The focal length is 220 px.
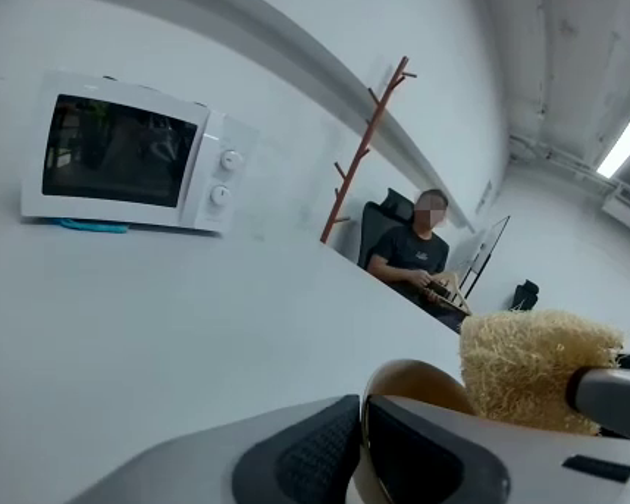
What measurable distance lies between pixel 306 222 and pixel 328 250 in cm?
54.0

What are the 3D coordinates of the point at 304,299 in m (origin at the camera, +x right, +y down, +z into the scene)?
(-0.020, 0.083, 0.393)

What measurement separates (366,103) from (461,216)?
7.849 feet

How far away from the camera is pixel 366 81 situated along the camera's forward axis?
93.4cm

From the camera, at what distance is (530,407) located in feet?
0.20

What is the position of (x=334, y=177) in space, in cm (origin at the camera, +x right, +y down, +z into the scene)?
(10.1, -43.5, 127.4)

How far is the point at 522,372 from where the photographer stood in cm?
6.8

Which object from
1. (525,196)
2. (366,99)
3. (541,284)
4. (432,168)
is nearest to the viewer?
(366,99)

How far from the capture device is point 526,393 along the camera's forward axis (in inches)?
2.57

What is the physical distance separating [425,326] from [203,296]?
0.46 metres

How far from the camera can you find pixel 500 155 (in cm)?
257.4

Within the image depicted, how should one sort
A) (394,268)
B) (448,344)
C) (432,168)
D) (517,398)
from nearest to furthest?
(517,398), (448,344), (394,268), (432,168)

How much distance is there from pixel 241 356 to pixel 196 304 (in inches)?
4.06

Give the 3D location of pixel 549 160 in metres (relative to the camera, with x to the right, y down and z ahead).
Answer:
(3.663, -1.709, 2.319)

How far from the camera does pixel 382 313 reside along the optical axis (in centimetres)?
44.7

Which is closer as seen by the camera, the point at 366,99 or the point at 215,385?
the point at 215,385

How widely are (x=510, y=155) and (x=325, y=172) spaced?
158.32 inches

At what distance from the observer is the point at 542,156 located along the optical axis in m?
2.37

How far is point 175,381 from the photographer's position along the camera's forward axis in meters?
0.17

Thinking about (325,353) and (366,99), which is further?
(366,99)

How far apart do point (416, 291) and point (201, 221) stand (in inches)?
44.70

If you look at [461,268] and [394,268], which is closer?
[394,268]

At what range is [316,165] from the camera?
1.17m
